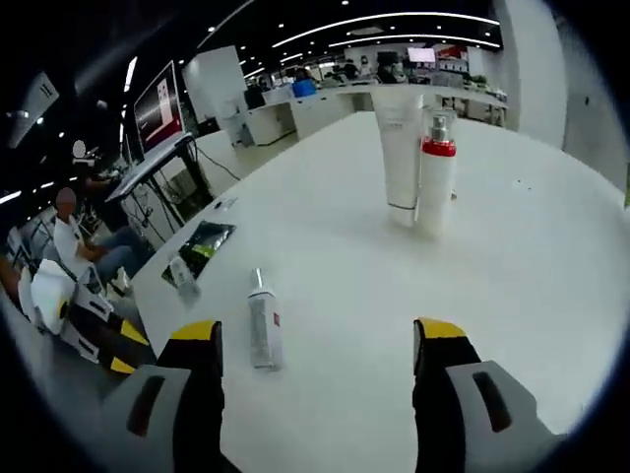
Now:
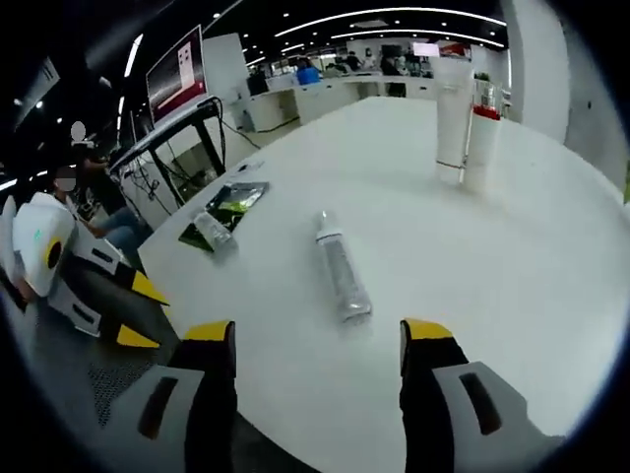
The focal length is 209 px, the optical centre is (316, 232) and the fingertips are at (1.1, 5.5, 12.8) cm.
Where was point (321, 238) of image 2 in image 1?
[251, 296]
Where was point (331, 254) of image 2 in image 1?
[255, 312]
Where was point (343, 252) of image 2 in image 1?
[263, 311]
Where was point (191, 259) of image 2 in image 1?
[169, 298]
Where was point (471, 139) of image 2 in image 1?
[422, 178]
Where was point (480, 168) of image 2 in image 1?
[434, 210]
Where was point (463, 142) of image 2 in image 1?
[414, 181]
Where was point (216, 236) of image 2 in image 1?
[183, 283]
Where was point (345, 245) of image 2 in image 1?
[268, 304]
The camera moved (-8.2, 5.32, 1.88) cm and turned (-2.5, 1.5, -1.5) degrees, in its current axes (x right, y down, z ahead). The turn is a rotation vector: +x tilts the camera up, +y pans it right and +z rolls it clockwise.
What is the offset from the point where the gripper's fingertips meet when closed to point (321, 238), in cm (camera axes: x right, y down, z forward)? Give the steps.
Match in image 1: (251, 296)
Lens distortion: small
Without the rotation = (251, 296) rotated by (2.5, -1.5, 1.5) degrees = (244, 285)
Disparity in x = 244 − 321 = -77 px
Pixels from centre = 244 − 316 = -72 px
Depth = (focal length × move right − pixels from centre × move ahead) ÷ disparity = (209 × (-8.2) − (-72) × 1.88) ÷ (-77) = (-1713.8 − (-135.36)) ÷ (-77) = -1578.44 ÷ (-77) = 20.5 cm
Right of the camera = (x − centre x) × depth ÷ focal length = (321 − 316) × 20.5 ÷ 209 = 0.5 cm
Down from the camera = (y − centre y) × depth ÷ focal length = (238 − 232) × 20.5 ÷ 209 = 0.6 cm
Offset = (right, down, depth) − fingertips = (0.5, 0.6, 20.5) − (1.1, 5.5, 12.8) = (-0.6, -4.9, 7.7) cm
Between the fingers? no
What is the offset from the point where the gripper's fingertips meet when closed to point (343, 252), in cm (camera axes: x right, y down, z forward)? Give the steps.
Match in image 1: (263, 311)
Lens distortion: small
Without the rotation = (263, 311) rotated by (2.5, -1.5, 1.5) degrees = (256, 300)
Disparity in x = 256 − 343 = -87 px
Pixels from centre = 256 − 316 = -60 px
Depth = (focal length × move right − pixels from centre × move ahead) ÷ disparity = (209 × (-8.2) − (-60) × 1.88) ÷ (-87) = (-1713.8 − (-112.8)) ÷ (-87) = -1601 ÷ (-87) = 18.4 cm
Right of the camera = (x − centre x) × depth ÷ focal length = (343 − 316) × 18.4 ÷ 209 = 2.4 cm
Down from the camera = (y − centre y) × depth ÷ focal length = (252 − 232) × 18.4 ÷ 209 = 1.8 cm
Offset = (right, down, depth) − fingertips = (2.4, 1.8, 18.4) − (1.1, 5.5, 12.8) = (1.3, -3.7, 5.6) cm
Between the fingers? no
